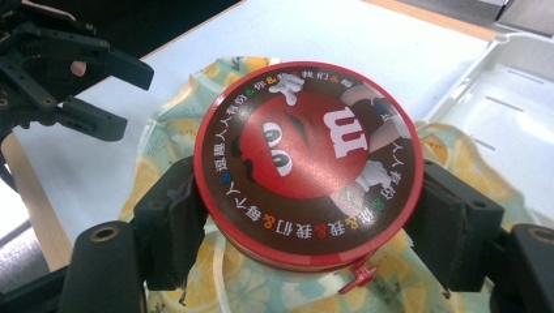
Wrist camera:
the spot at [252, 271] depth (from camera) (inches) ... 8.9
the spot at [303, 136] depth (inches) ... 2.6
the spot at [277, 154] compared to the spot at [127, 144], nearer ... spot at [277, 154]
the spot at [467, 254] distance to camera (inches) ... 2.6
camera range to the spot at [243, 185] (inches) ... 2.4
